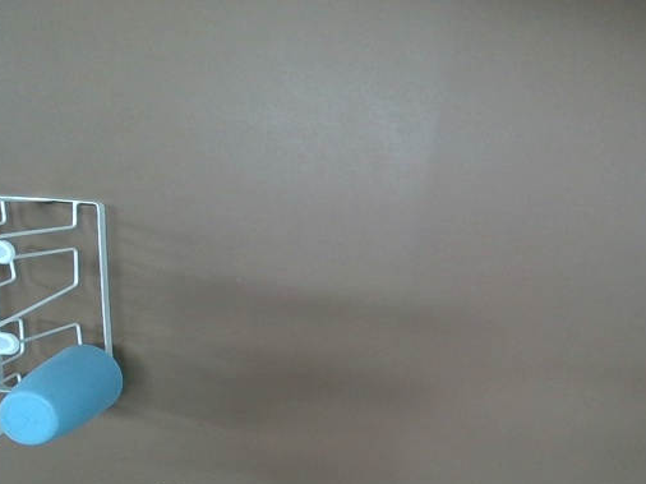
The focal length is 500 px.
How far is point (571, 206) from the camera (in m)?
0.564
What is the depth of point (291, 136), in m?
0.534
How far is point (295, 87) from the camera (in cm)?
52.2
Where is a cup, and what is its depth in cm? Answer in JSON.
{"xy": [61, 395], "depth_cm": 45.8}
